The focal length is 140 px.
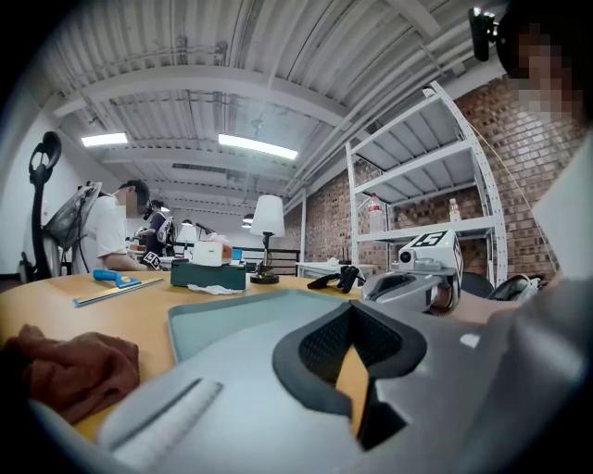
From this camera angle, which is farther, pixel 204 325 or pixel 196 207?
pixel 196 207

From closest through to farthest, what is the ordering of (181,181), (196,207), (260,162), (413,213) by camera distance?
(413,213), (260,162), (181,181), (196,207)

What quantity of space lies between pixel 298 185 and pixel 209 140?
2263mm

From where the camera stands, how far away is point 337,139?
202.4cm

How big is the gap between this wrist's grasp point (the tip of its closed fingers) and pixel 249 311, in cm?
22.4

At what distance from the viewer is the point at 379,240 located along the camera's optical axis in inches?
37.22

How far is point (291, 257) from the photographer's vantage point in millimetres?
3414

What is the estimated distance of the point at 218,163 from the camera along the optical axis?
2.642 metres

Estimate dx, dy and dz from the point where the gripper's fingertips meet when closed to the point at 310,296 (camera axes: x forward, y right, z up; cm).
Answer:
(27.7, 2.5, -12.8)

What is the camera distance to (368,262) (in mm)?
1672

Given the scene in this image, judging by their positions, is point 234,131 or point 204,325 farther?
point 234,131

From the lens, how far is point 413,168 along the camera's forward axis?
703mm

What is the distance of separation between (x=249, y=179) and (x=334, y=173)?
2310 mm

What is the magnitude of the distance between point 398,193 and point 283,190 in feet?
10.840

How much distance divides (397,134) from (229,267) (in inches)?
58.23

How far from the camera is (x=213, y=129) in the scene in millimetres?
1982

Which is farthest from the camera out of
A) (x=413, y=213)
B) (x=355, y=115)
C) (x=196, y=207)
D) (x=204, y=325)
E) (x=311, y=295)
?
(x=196, y=207)

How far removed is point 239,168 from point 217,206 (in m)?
2.443

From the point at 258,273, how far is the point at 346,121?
208.7 centimetres

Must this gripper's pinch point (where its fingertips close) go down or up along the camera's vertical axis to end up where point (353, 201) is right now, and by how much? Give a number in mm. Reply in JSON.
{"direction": "up", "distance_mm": 338}

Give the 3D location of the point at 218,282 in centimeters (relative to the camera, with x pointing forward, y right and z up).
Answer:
(39.0, -25.5, -15.1)

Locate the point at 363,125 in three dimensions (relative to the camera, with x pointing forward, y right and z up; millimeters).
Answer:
(1585, 907, 1555)

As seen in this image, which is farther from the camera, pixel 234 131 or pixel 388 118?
pixel 234 131

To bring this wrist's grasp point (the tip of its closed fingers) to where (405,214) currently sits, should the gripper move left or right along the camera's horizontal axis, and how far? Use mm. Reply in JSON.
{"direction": "right", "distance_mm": 1104}

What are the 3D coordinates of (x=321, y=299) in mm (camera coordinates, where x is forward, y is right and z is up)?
(363, 59, -179)

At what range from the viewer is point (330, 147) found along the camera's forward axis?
2191 mm

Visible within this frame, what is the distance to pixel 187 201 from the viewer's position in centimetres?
424.0
